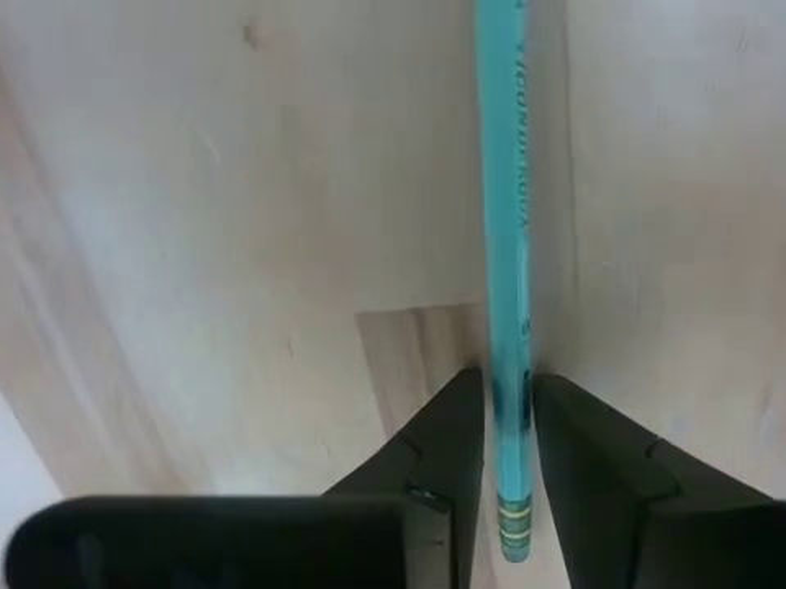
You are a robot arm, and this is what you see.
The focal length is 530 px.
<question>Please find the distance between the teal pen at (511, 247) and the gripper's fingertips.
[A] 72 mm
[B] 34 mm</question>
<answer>B</answer>
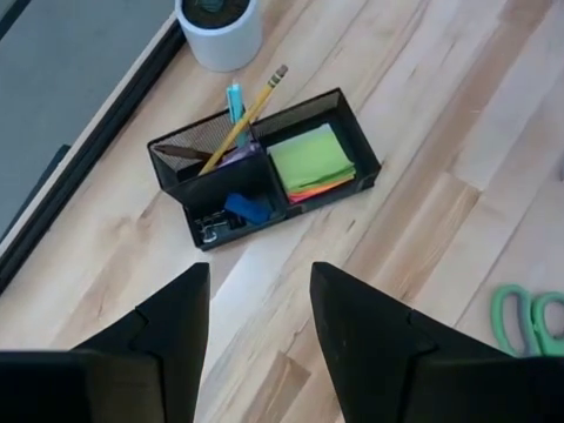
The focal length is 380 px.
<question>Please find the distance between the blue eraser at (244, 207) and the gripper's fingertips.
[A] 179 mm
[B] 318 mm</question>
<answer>B</answer>
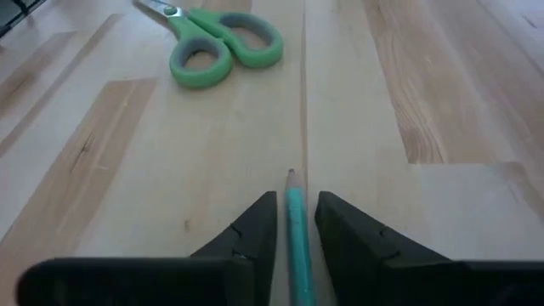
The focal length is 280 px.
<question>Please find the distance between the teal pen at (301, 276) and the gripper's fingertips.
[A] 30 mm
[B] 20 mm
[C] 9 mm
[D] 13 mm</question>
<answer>A</answer>
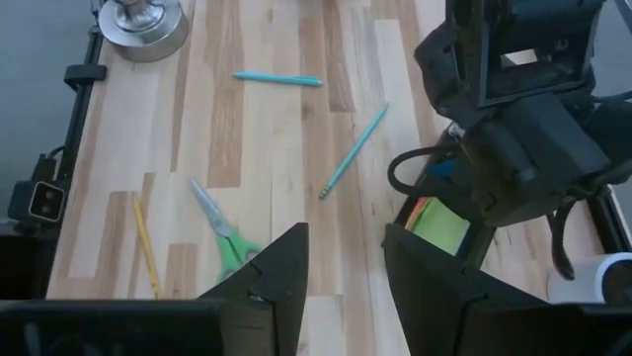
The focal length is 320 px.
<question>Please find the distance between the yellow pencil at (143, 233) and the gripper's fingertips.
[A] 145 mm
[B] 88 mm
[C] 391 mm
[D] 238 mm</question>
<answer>C</answer>
